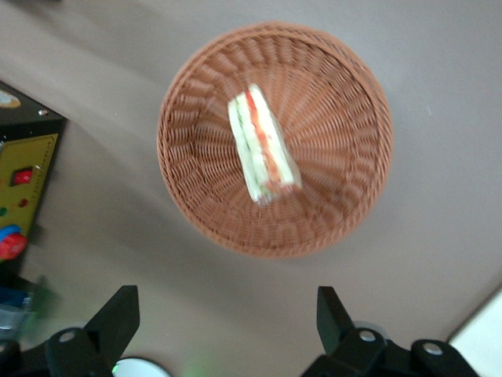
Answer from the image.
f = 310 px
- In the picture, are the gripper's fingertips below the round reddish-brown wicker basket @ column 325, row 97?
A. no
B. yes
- B. yes
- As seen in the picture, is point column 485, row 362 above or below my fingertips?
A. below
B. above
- A. below
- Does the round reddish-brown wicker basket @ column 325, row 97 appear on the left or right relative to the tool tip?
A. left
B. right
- B. right
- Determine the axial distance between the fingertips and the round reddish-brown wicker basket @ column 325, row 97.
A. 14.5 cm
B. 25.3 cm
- B. 25.3 cm
